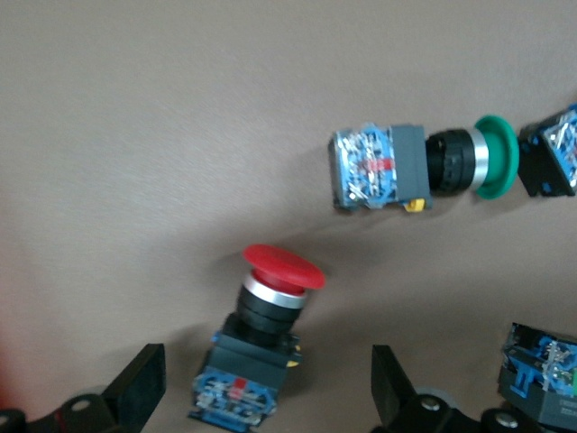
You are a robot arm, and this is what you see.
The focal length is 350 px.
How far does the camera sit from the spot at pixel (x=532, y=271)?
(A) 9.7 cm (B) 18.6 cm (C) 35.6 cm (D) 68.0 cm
B
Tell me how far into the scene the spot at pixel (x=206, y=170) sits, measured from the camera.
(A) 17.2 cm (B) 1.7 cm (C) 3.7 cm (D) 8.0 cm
A
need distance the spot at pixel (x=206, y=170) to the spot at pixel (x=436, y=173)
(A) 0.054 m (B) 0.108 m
B
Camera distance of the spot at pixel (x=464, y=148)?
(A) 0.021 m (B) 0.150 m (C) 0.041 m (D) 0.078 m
B
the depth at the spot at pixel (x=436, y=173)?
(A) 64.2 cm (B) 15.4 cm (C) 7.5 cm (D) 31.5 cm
B
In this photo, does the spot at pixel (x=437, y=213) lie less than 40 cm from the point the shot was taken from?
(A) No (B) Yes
B
